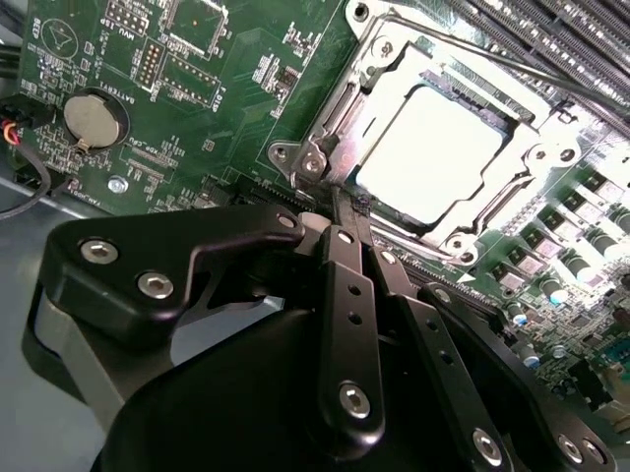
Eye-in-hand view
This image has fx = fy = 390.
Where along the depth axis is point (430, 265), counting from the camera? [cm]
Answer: 17.7 centimeters
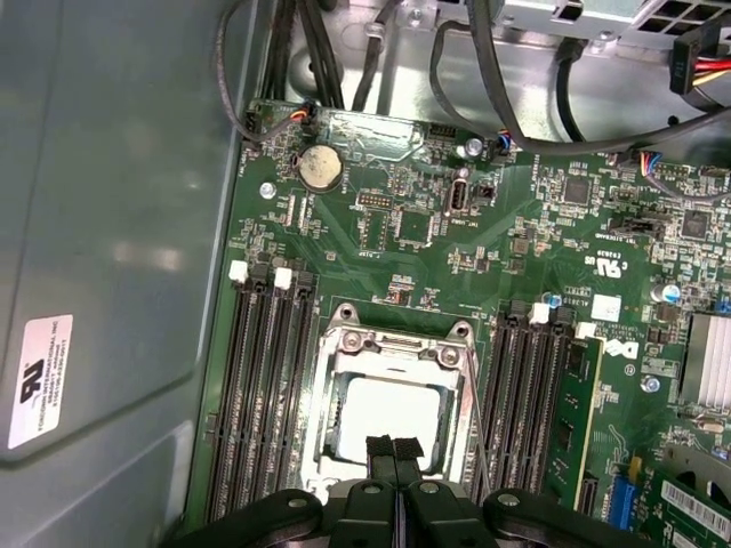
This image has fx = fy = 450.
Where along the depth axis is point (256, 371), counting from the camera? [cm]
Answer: 21.4 centimeters
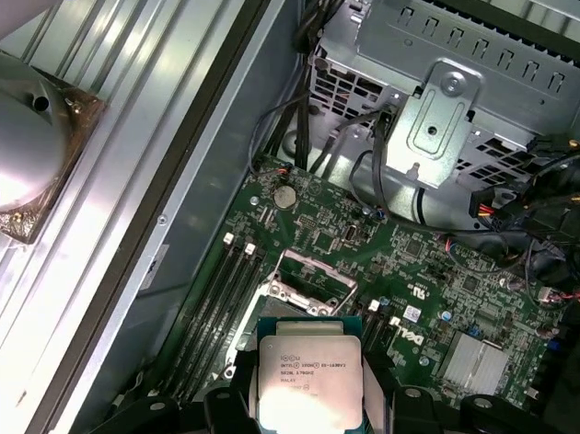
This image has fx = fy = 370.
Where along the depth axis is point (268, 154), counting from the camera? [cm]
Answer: 33.3 centimeters
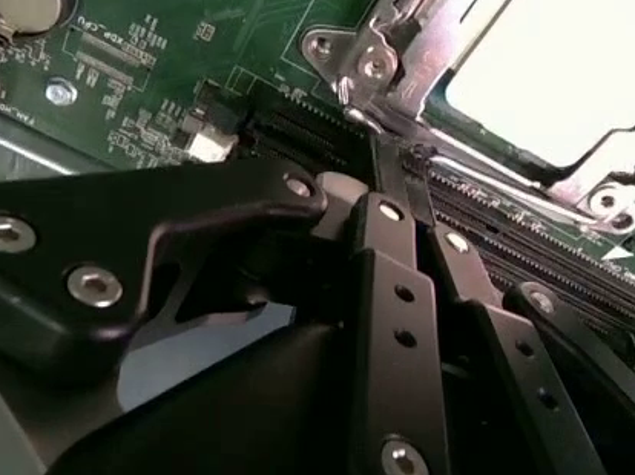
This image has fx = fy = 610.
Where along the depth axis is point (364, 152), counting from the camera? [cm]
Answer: 15.1 centimeters
